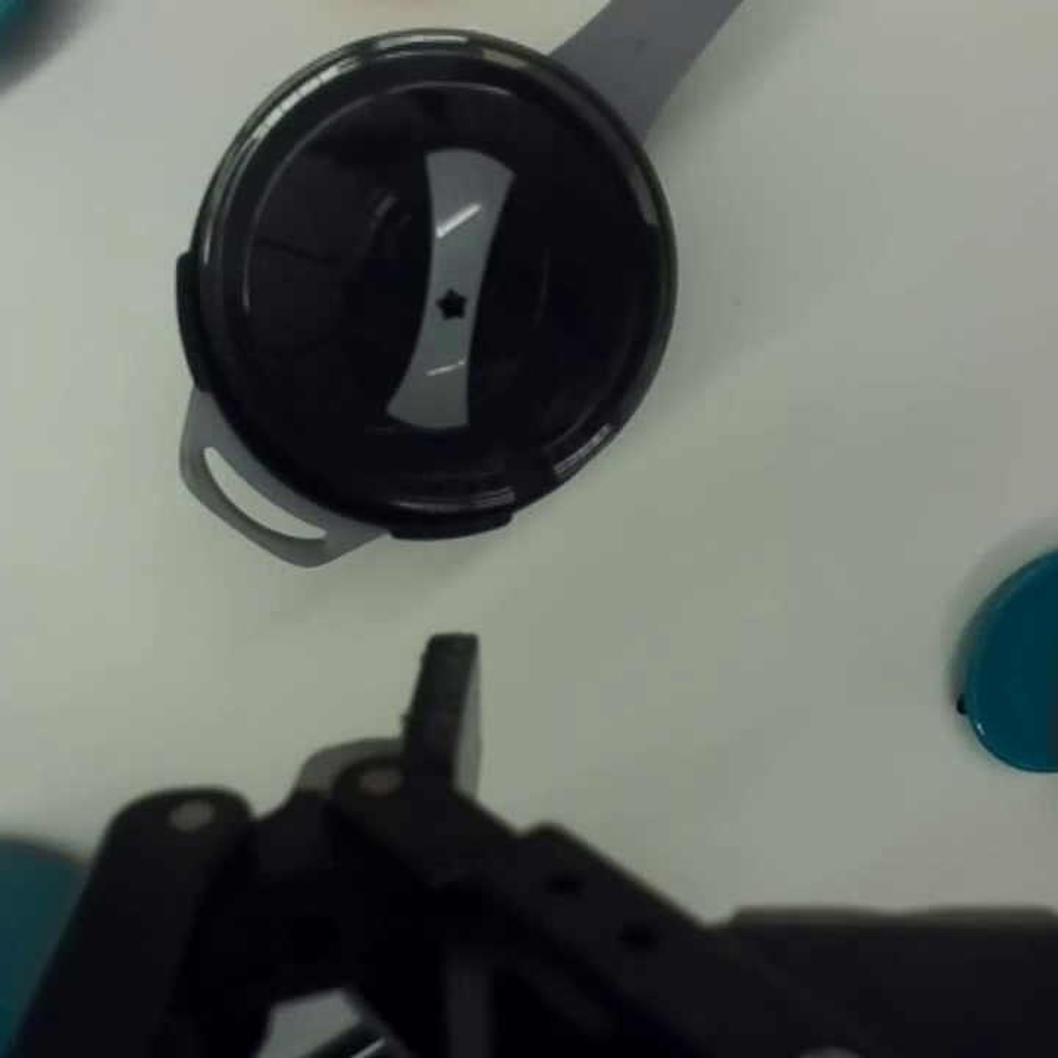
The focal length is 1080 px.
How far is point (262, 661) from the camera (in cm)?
37.4
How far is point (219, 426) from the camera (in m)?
0.260
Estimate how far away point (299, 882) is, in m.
0.112
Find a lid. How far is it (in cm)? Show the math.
Location: (431, 262)
Opposite edges: (271, 468), (590, 89)
Apparent size = sqrt((590 - 271)^2 + (468 - 89)^2) = 495 px
Physical size ≈ 11.6 cm
Distance from the camera = focal length * physical size / apparent size = 1080 * 11.6 / 495 = 25.3 cm
